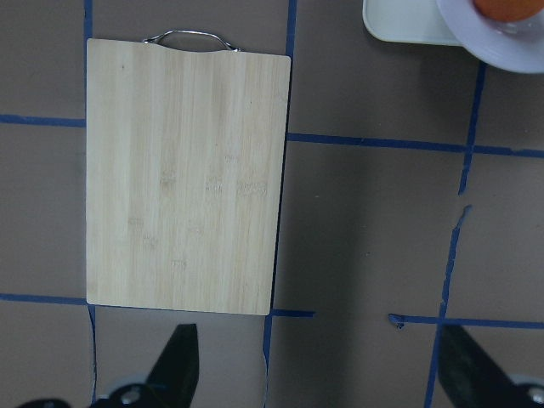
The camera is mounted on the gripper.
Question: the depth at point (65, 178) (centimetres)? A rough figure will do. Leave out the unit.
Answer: 50

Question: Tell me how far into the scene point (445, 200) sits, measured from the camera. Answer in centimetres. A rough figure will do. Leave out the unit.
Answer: 51

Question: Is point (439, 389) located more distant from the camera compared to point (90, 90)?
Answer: yep

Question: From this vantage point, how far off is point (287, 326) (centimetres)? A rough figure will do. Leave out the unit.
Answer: 55

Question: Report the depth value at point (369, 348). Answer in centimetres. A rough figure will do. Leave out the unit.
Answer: 55

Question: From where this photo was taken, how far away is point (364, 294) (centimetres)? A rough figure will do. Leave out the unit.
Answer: 54

